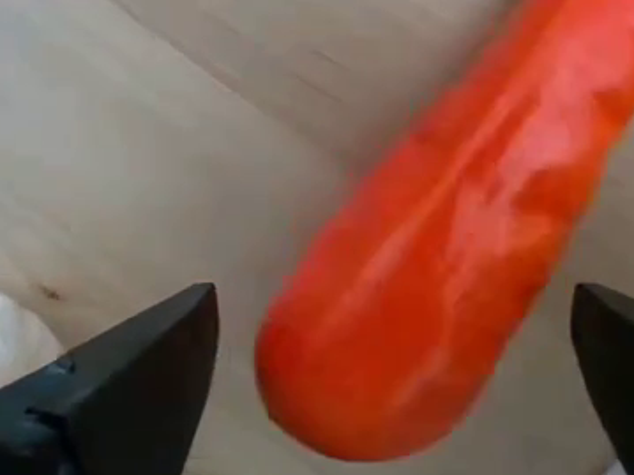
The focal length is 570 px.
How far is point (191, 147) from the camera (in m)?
0.119
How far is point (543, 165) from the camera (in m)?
0.086
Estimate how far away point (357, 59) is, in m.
0.112
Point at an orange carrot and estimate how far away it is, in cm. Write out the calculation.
Pixel: (495, 195)
Endpoints: (438, 101), (588, 201)
Apparent size = sqrt((588 - 438)**2 + (201 - 101)**2) = 180 px
Physical size ~ 2.9 cm
Depth = focal length * physical size / apparent size = 570 * 2.9 / 180 = 9.2 cm
